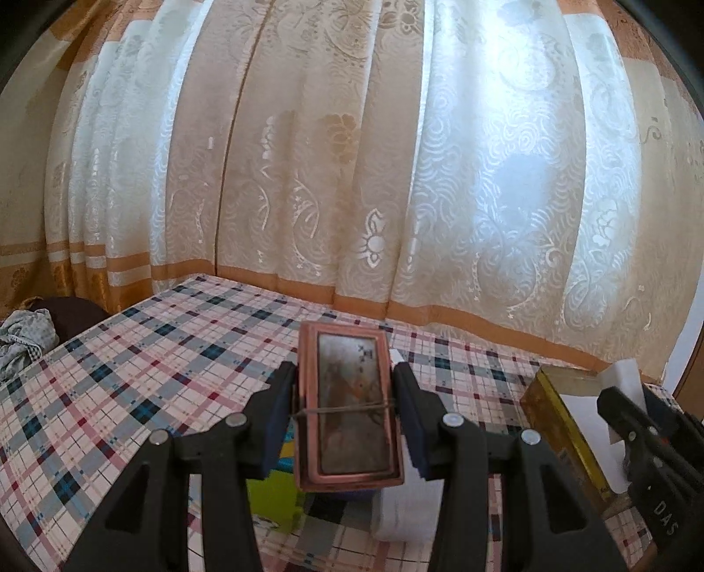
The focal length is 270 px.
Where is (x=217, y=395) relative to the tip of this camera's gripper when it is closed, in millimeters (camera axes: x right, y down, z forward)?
(-114, 51, 84)

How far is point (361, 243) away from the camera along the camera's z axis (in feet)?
1.235

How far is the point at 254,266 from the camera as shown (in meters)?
0.439

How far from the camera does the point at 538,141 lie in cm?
25.8

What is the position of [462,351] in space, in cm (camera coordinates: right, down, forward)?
(17.3, 7.3, 36.2)

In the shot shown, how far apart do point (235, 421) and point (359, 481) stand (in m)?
0.050

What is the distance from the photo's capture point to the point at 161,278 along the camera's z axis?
1.470ft

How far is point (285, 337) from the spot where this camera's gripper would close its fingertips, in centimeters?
20.9

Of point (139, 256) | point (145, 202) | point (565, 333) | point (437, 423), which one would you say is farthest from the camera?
point (139, 256)

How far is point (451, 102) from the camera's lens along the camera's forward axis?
0.849 feet

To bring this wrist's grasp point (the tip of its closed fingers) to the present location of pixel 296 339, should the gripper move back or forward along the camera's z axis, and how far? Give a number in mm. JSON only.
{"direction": "forward", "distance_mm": 195}

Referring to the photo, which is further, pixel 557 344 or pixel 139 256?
pixel 139 256

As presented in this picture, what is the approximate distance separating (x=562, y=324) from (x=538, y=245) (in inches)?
5.94

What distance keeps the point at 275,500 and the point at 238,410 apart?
0.107 metres

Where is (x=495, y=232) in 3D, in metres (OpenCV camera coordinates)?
(0.225, -0.102, 0.347)

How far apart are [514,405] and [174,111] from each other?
67.9 cm

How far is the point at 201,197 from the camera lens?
396 millimetres

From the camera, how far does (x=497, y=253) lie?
13.85 inches

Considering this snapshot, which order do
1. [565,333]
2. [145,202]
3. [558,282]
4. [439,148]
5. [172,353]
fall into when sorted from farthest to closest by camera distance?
1. [145,202]
2. [565,333]
3. [558,282]
4. [439,148]
5. [172,353]

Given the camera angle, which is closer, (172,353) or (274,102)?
(172,353)

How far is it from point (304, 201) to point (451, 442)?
0.375 m

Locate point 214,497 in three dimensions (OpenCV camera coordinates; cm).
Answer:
(-3.0, 4.6, 4.5)

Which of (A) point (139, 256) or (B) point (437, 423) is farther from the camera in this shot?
(A) point (139, 256)

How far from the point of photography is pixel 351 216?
36.3 cm

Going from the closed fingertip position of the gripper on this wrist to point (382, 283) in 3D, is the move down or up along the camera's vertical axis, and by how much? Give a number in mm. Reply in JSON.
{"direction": "up", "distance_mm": 60}

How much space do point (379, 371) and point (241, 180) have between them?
39.1 cm

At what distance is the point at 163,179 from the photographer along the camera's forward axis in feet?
1.200
